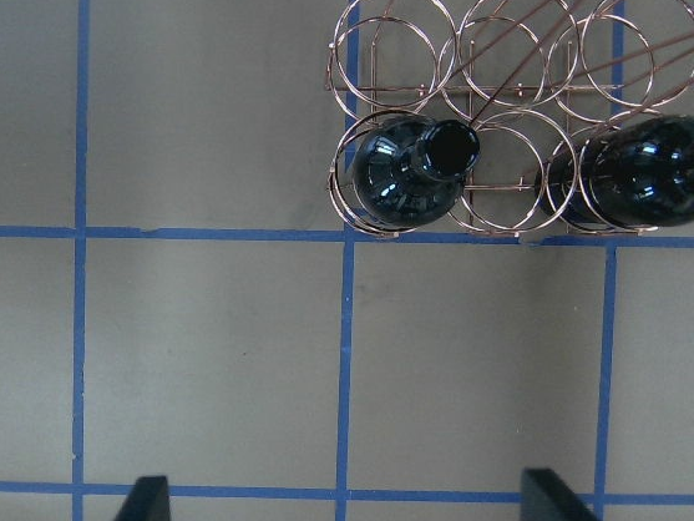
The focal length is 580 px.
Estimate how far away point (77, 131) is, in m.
0.52
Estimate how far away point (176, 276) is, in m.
0.53
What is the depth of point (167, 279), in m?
0.53
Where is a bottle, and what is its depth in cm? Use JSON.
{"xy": [413, 163], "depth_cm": 29.4}
